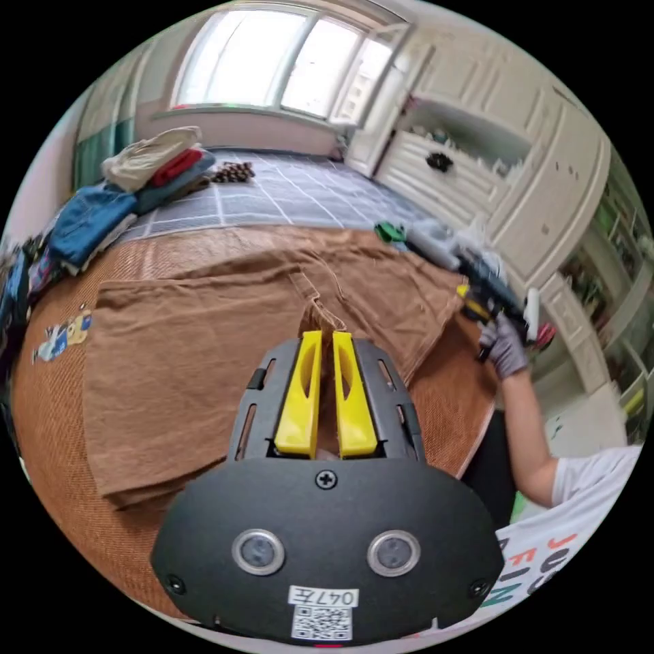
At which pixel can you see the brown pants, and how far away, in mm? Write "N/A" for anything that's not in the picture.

(204, 354), 310 millimetres

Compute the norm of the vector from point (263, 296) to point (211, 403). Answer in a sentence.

I get 288 millimetres.

